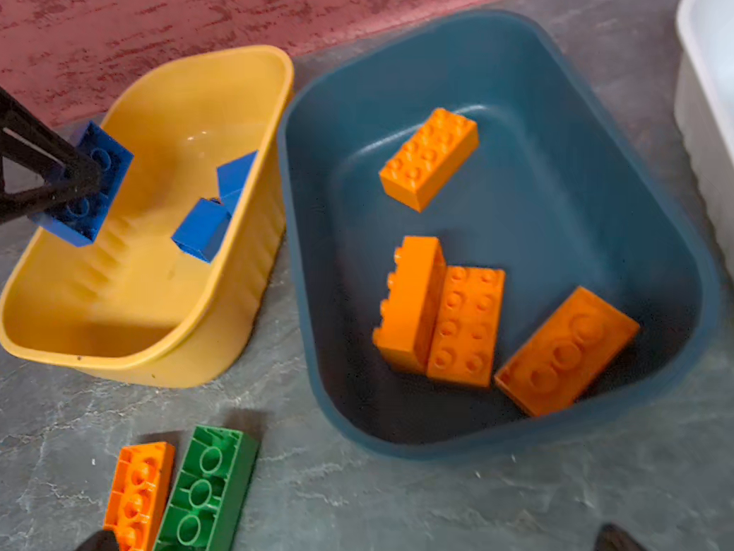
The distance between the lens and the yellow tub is 35.8 centimeters.
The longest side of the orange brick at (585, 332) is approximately 6.5 centimeters.
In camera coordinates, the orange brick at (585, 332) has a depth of 23.1 centimeters.
